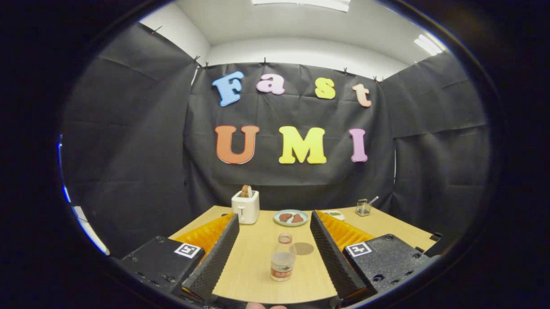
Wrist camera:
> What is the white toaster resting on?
The light wooden table.
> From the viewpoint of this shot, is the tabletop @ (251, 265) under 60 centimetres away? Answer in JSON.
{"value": true}
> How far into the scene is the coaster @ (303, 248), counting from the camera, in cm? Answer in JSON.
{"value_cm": 44.2}
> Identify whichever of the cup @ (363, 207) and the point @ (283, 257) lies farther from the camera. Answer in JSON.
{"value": "cup"}
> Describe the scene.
A wide-angle view shows a light wooden table with a white toaster, a plate and a few small containers on it. Behind it, colourful letters spelling "Fast UMI" hang on black curtains. Two gripper fingers reach in from the sides at the bottom.
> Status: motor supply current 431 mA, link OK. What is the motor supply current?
The motor supply current is 431 mA.
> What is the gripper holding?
Nothing; its jaws are open.
